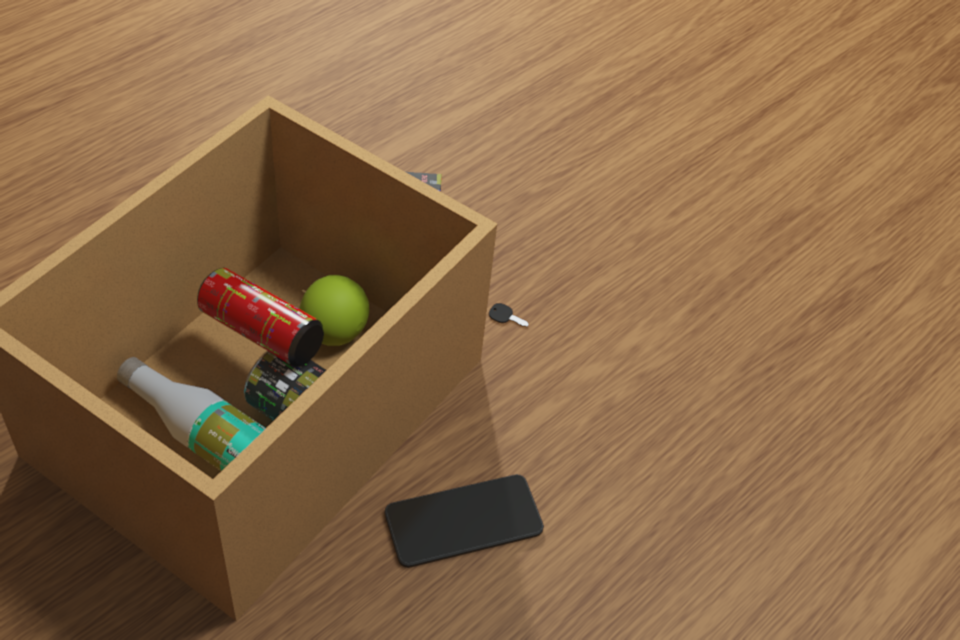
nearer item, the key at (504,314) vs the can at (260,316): can
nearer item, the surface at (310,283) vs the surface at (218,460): surface at (218,460)
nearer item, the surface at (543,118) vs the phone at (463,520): phone at (463,520)
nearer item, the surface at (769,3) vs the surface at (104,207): surface at (104,207)
